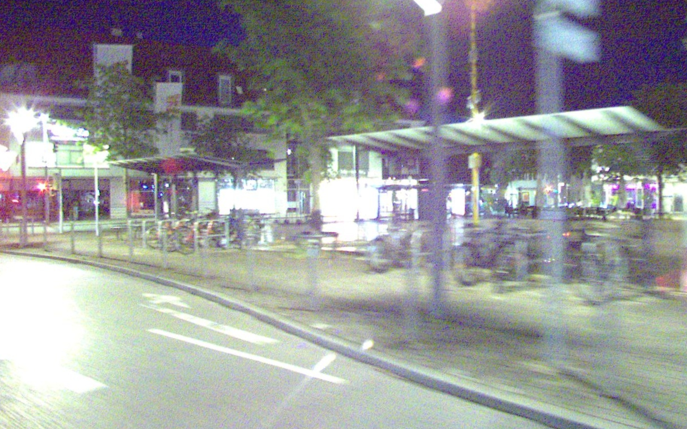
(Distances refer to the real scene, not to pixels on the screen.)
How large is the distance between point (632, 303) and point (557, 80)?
3.94 metres

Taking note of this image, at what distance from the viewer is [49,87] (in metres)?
47.2

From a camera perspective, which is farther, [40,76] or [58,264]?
[40,76]

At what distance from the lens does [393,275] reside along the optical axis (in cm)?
1007

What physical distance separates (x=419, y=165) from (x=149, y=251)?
2046 inches

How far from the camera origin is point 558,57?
15.2 ft

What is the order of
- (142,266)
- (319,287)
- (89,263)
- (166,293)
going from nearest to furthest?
(319,287)
(166,293)
(142,266)
(89,263)

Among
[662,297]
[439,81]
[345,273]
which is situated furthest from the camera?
[345,273]

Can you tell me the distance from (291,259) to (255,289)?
155 inches

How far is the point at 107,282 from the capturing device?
36.5 ft

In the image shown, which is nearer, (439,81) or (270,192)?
(439,81)

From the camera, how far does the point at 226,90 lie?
55.0 meters

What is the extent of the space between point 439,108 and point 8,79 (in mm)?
52772

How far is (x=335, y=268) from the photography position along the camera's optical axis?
11.2m

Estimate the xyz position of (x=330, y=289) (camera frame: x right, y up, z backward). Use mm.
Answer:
(-188, -1097, -8624)

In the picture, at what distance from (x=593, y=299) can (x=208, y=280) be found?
6.41 meters

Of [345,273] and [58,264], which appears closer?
[345,273]

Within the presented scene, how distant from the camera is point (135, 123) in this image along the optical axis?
2036 centimetres

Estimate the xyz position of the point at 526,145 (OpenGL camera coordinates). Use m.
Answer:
(3.09, 1.13, -9.49)

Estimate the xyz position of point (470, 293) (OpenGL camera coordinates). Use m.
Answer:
(1.84, -1.10, -8.17)

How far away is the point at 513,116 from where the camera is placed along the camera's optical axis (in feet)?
26.2

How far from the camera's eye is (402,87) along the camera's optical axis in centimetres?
1317

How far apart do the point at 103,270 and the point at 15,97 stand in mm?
40175
